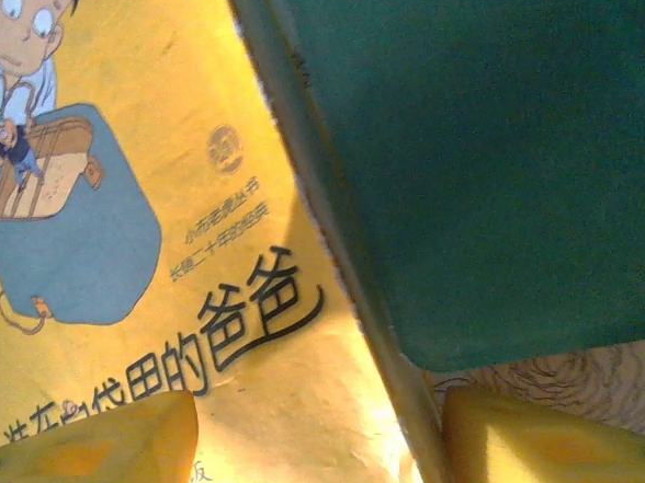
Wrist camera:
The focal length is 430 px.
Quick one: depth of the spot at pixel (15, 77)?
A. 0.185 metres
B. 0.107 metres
B
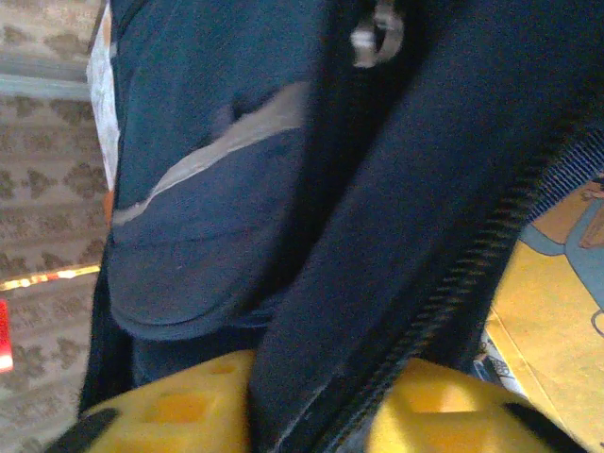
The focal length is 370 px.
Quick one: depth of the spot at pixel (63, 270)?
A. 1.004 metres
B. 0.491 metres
B
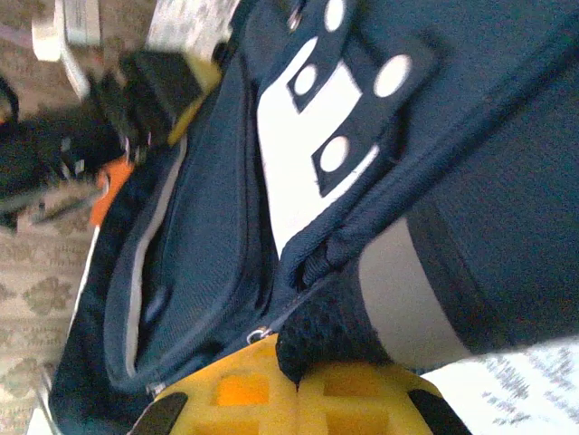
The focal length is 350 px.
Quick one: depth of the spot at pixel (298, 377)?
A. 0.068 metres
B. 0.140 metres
A
